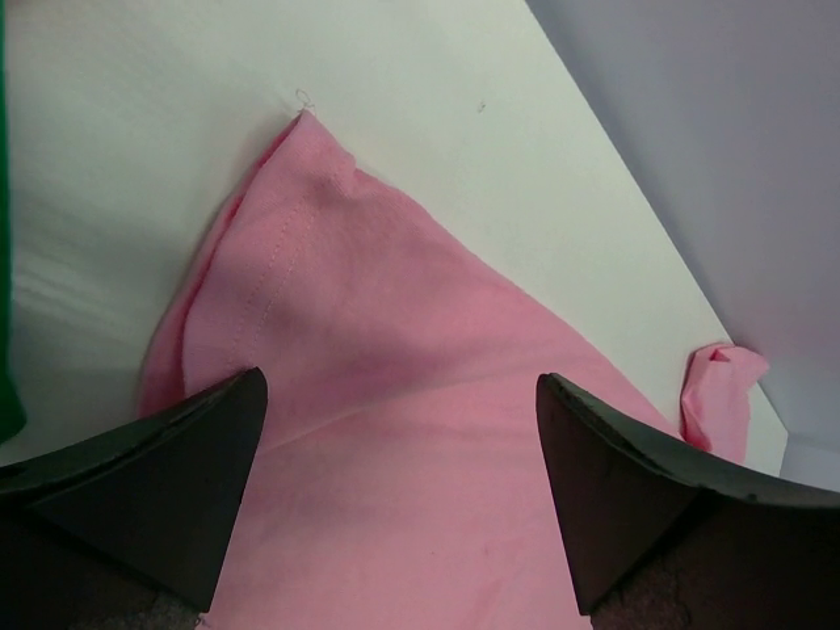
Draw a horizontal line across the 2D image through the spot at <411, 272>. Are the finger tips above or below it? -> below
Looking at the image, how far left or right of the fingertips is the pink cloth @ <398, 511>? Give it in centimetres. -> left 0.2 centimeters
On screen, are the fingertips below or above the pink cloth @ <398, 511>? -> above
